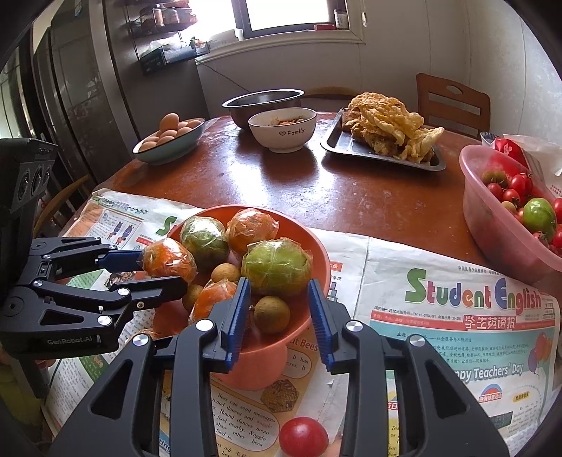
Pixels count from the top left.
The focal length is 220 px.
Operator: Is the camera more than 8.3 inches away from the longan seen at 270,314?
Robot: Nope
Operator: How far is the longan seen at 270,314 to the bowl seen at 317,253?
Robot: Just about 5.9 centimeters.
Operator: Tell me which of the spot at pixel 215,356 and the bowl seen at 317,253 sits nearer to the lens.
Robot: The spot at pixel 215,356, it seems.
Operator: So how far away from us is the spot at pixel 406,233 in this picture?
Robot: The spot at pixel 406,233 sits about 19.2 centimeters away.
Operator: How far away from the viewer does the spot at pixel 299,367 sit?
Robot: It's 12.4 centimeters away.
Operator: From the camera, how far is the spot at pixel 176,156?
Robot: Approximately 39.9 centimeters.
